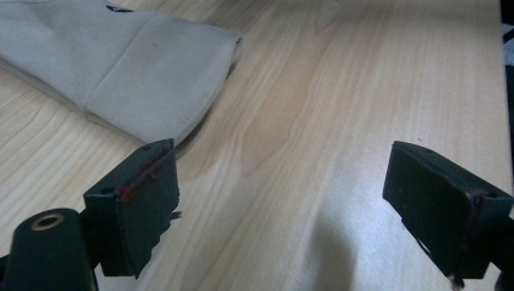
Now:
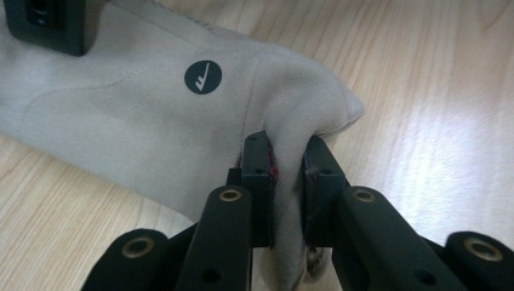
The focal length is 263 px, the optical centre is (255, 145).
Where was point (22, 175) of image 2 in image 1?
out of view
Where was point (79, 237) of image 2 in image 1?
out of view
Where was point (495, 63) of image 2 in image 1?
[317, 52]
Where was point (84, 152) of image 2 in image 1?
out of view
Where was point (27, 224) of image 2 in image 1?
out of view
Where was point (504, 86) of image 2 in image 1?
[319, 64]
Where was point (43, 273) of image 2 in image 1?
out of view
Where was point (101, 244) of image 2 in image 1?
out of view
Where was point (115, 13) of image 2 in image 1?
out of view
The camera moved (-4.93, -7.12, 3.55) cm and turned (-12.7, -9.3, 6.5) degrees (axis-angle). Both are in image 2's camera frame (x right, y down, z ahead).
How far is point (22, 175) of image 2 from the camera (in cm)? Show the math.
Same point in image 1: out of view, so can't triangulate
Estimated depth ≈ 15.1 cm
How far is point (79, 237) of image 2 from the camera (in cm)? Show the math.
Same point in image 1: out of view, so can't triangulate
Estimated depth ≈ 13.2 cm
